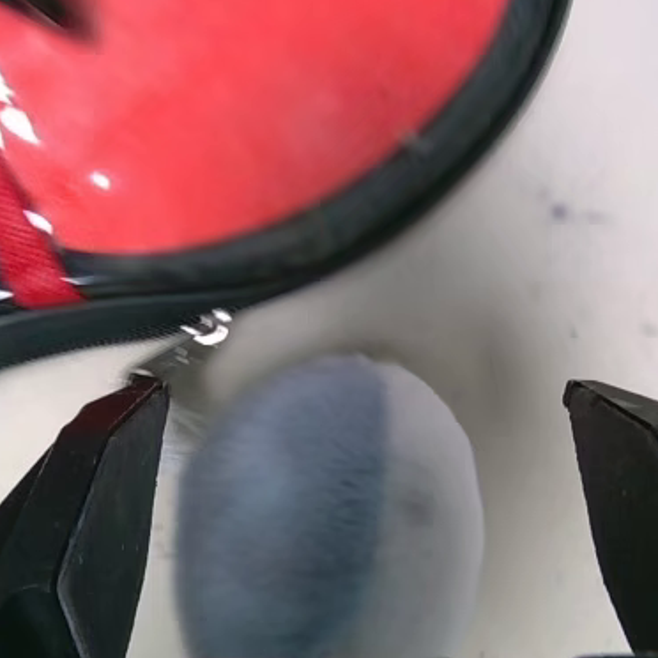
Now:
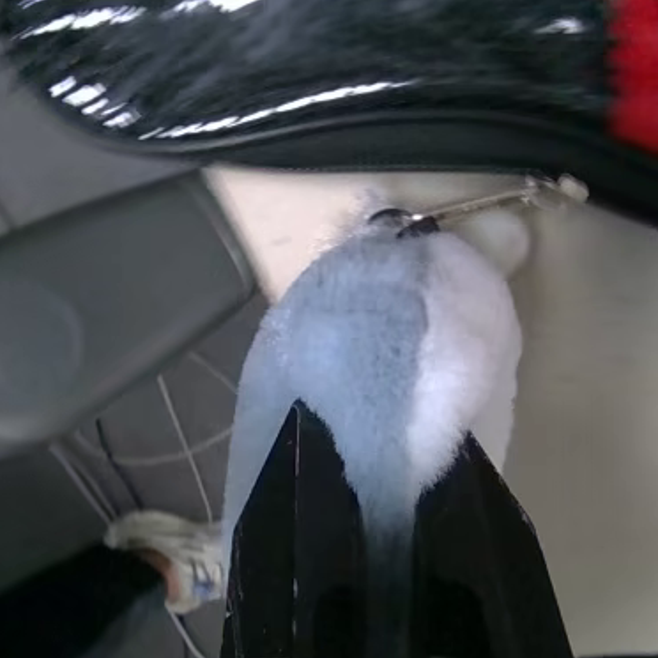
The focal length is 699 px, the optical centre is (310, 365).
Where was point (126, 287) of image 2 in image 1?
out of view
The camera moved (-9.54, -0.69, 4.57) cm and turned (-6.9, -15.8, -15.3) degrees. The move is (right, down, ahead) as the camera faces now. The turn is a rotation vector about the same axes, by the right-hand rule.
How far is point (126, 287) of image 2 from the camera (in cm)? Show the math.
Match in image 1: out of view, so can't triangulate
Estimated depth ≈ 31.3 cm
